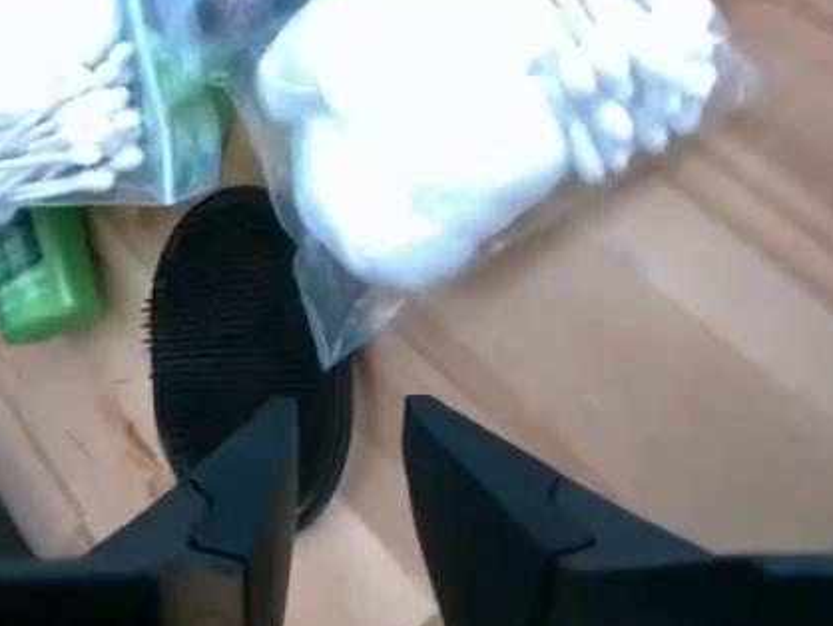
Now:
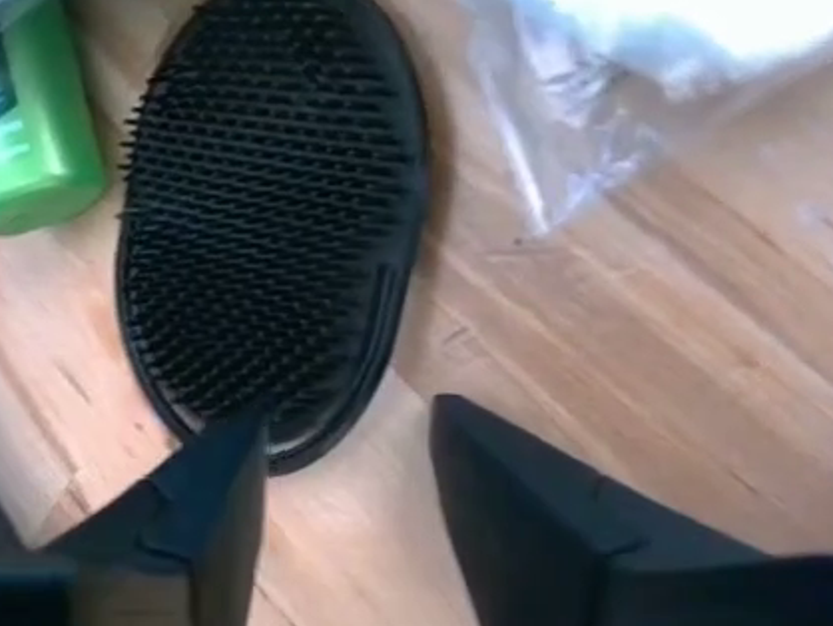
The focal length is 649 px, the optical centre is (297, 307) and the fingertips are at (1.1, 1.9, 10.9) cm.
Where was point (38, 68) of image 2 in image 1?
[57, 238]
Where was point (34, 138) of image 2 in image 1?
[54, 282]
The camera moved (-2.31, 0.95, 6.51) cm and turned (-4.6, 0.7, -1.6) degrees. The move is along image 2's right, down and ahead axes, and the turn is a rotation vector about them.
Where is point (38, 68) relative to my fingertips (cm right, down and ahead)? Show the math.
In image 1: (57, 238)
Lens distortion: small
With the camera's turn undone = (57, 238) rotated by (4.6, -0.7, 1.6) degrees = (48, 177)
Shift in y = 177 - 68 = 109 px
Pixels from centre = 177 - 307 = -130 px
Depth = (focal length * move down - pixels from centre * move ahead) / shift = (649 * 0.95 - (-130) * 6.51) / 109 = (616.55 - (-846.3)) / 109 = 1462.85 / 109 = 13.4 cm
Right of the camera = (x - centre x) * depth / focal length = (38 - 297) * 13.4 / 649 = -5.3 cm
Down from the camera = (y - centre y) * depth / focal length = (68 - 307) * 13.4 / 649 = -4.9 cm
Offset = (right, down, depth) - fingertips = (-5.3, -4.9, 13.4) - (1.1, 1.9, 10.9) = (-6.4, -6.8, 2.5) cm
Between the fingers? no
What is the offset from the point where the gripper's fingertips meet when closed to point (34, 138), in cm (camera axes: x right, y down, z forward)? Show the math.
In image 1: (54, 282)
Lens distortion: small
With the camera's turn undone = (54, 282) rotated by (4.6, -0.7, 1.6) degrees = (45, 222)
Shift in y = 222 - 138 = 84 px
Pixels from centre = 222 - 307 = -85 px
Depth = (focal length * move down - pixels from centre * move ahead) / shift = (649 * 0.95 - (-85) * 6.51) / 84 = (616.55 - (-553.35)) / 84 = 1169.9 / 84 = 13.9 cm
Right of the camera = (x - centre x) * depth / focal length = (34 - 297) * 13.9 / 649 = -5.6 cm
Down from the camera = (y - centre y) * depth / focal length = (138 - 307) * 13.9 / 649 = -3.6 cm
Offset = (right, down, depth) - fingertips = (-5.6, -3.6, 13.9) - (1.1, 1.9, 10.9) = (-6.7, -5.5, 3.0) cm
Between the fingers? no
